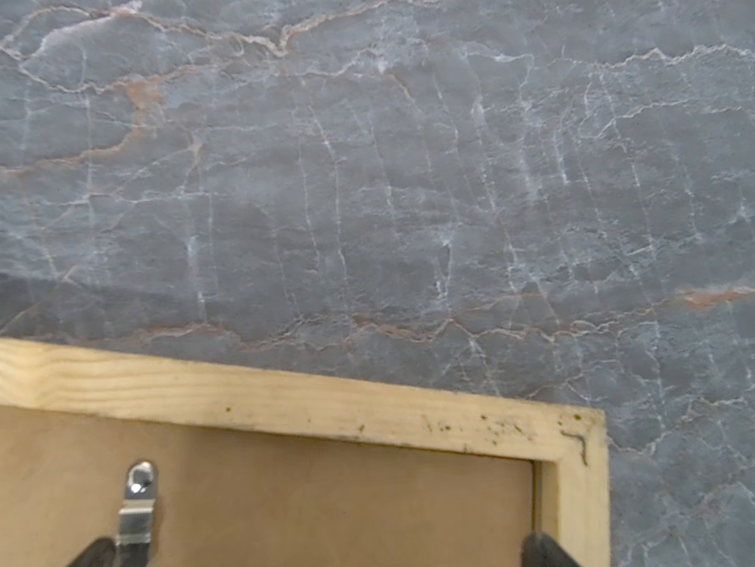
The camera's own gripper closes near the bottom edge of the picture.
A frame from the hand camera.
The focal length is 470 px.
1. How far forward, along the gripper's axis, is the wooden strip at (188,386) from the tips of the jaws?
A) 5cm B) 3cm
B
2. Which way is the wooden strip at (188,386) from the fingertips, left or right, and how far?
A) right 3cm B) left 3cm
B
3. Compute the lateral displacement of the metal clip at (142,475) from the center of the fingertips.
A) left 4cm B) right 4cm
A
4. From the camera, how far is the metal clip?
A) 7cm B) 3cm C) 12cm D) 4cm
C
